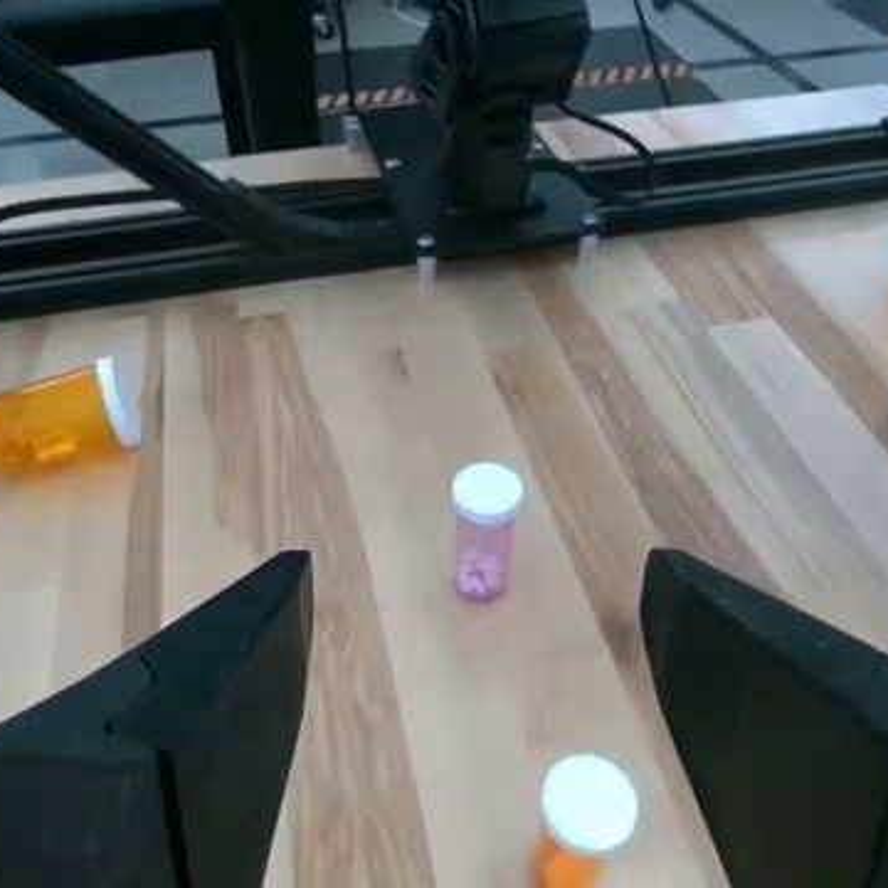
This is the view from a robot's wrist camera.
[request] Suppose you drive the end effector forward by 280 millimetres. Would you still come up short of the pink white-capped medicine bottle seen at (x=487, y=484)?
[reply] No.
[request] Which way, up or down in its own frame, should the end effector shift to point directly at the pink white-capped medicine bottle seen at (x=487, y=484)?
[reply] down
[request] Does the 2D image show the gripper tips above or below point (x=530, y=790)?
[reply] Above.
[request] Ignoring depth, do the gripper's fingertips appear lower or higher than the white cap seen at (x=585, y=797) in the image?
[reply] Higher.
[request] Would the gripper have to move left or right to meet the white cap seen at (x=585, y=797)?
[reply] right
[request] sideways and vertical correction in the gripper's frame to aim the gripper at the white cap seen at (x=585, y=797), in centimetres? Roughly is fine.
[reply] right: 4, down: 11
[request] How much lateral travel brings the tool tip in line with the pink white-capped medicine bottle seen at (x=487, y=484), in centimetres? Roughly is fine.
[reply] right: 2
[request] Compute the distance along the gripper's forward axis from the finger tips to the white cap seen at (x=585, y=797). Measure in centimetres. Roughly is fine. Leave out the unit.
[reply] 8
